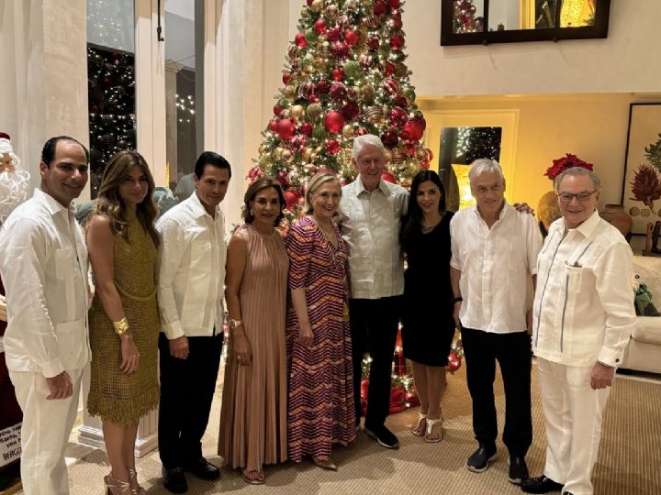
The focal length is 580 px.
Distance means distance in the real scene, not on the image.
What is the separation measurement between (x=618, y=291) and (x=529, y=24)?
11.0 ft

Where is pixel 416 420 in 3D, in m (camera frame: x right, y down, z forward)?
(0.54, 1.08, 3.65)

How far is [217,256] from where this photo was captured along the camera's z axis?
8.48 ft

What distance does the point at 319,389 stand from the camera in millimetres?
2888

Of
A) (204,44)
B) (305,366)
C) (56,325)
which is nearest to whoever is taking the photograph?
(56,325)

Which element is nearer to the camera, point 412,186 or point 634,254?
point 412,186

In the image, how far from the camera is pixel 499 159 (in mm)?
5973

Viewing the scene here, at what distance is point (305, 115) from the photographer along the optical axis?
12.8 feet

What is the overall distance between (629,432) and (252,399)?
93.8 inches

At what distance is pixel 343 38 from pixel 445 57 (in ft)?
5.47

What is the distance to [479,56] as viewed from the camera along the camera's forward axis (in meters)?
5.12

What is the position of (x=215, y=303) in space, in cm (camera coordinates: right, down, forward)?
(-52, 26, 262)

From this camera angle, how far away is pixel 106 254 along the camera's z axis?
2232 mm

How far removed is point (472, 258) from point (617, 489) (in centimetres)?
134

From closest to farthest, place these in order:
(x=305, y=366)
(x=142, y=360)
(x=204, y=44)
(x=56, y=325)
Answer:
(x=56, y=325), (x=142, y=360), (x=305, y=366), (x=204, y=44)

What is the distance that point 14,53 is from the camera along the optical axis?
322 cm

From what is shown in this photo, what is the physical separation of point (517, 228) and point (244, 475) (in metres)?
1.78

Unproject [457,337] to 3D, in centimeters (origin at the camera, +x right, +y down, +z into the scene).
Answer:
(90, 64, 413)

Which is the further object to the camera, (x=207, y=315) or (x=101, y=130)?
(x=101, y=130)

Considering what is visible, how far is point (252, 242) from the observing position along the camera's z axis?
8.93 feet

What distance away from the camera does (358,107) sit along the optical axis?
12.5ft

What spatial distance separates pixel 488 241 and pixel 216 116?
10.8 ft

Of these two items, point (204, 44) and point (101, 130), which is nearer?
point (101, 130)
